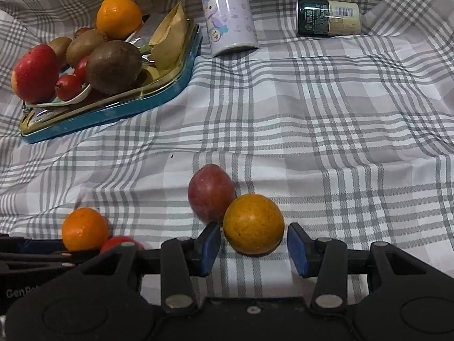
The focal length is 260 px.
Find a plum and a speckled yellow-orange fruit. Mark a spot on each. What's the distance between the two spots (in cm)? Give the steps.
Plum: at (211, 190), depth ~ 16.5 cm
Speckled yellow-orange fruit: at (253, 219), depth ~ 14.7 cm
Offset across the image ~ 3.2 cm
Depth offset = 16.5 - 14.7 = 1.8 cm
Distance = sqrt(offset across the image**2 + depth offset**2) = sqrt(3.2**2 + 1.8**2) = 3.7 cm
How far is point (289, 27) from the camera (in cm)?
34.8
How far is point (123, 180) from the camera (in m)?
0.204
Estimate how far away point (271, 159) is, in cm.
19.7
